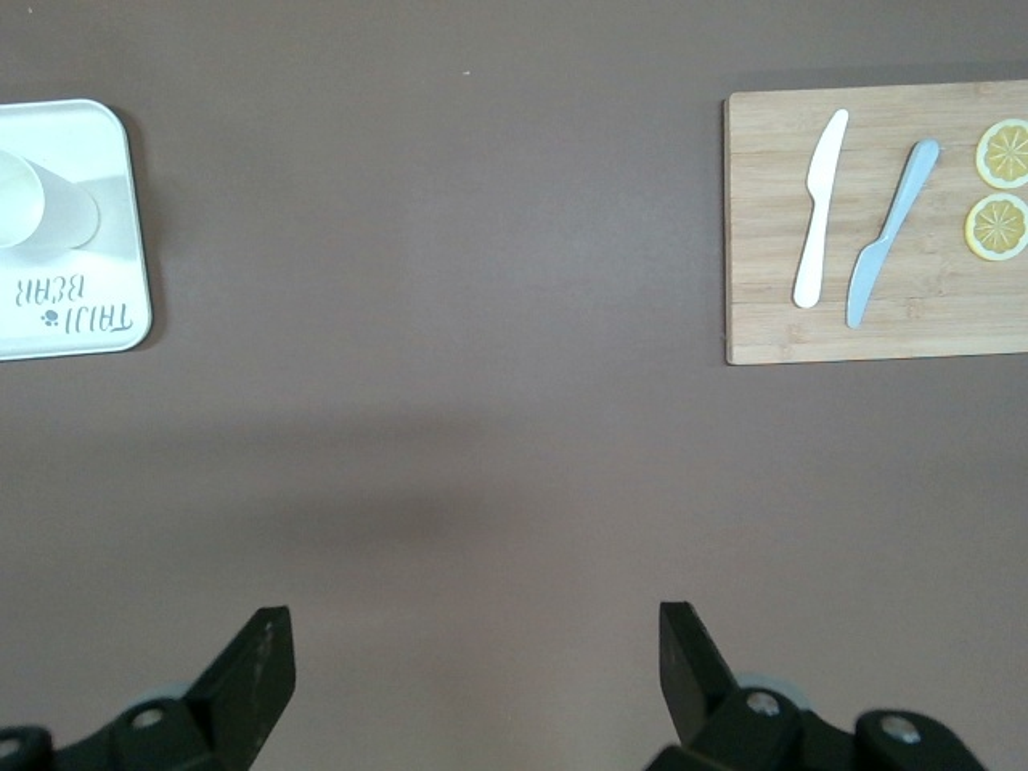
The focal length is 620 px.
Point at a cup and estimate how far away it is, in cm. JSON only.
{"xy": [48, 212], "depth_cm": 49.3}
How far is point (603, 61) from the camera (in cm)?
54.9
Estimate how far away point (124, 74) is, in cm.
54.7
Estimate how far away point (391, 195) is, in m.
0.560
